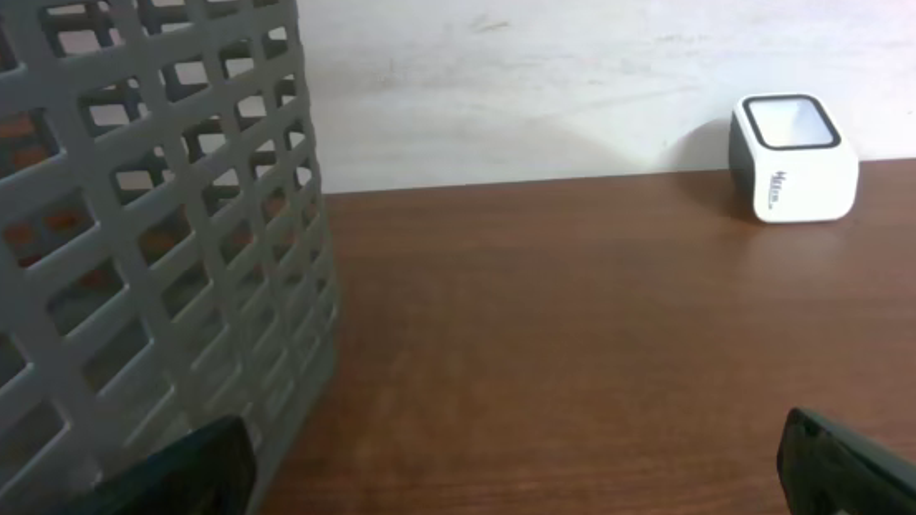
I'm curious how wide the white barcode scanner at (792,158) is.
114 millimetres

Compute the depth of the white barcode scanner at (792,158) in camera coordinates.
474 millimetres

